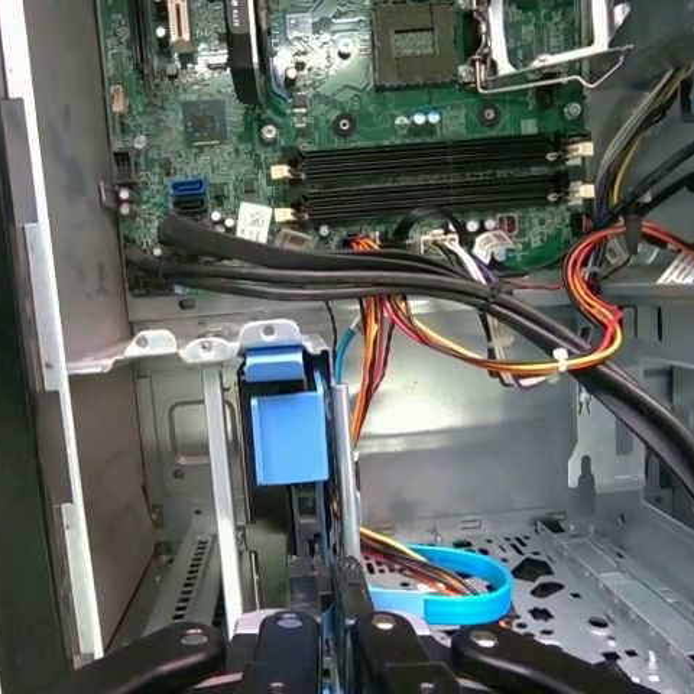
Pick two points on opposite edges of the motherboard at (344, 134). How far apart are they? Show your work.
Actual span ≈ 24.0 cm
Edges: (110, 134), (581, 134)
Span in pixels = 581 - 110 = 471 px
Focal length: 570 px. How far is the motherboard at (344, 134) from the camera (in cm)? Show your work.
Depth = focal length * actual span / span in pixels = 570 * 24.0 / 471 = 29.0 cm
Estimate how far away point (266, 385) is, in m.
0.167
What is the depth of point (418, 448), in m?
0.330
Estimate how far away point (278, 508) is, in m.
0.173
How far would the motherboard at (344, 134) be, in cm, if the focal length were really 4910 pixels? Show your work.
Depth = focal length * actual span / span in pixels = 4910 * 24.0 / 471 = 250.2 cm
